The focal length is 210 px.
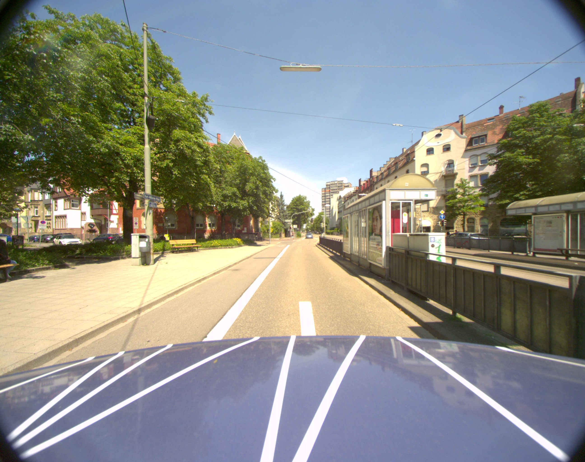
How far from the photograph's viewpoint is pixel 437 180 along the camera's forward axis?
37.1 meters

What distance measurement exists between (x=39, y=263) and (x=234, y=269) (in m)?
6.65

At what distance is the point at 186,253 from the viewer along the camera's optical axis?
46.0ft

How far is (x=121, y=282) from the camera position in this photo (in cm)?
636

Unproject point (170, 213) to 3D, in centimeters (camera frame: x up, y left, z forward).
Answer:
(306, 1915, 3190)

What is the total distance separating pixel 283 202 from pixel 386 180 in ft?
89.8

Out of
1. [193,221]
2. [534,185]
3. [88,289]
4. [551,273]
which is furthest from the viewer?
[193,221]

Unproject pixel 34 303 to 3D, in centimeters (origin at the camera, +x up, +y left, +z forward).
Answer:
(-153, 565, 448)

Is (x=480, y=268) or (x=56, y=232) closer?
(x=480, y=268)

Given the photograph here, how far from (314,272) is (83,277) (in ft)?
26.0

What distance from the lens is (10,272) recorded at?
17.9ft

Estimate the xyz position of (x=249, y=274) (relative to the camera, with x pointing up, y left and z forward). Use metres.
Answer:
(-1.64, 1.75, 8.17)

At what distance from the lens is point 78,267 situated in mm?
8614

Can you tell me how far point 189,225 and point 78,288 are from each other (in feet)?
101

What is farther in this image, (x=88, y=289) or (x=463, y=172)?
(x=463, y=172)

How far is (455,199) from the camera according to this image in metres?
32.8

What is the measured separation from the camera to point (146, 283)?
643cm

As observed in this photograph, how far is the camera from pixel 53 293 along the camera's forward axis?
5.17m

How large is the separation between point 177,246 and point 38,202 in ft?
190

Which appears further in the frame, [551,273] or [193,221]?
[193,221]

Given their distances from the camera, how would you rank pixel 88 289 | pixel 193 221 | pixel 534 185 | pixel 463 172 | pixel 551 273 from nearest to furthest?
1. pixel 88 289
2. pixel 551 273
3. pixel 534 185
4. pixel 193 221
5. pixel 463 172

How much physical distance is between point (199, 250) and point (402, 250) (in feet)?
46.2

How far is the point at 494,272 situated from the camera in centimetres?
808
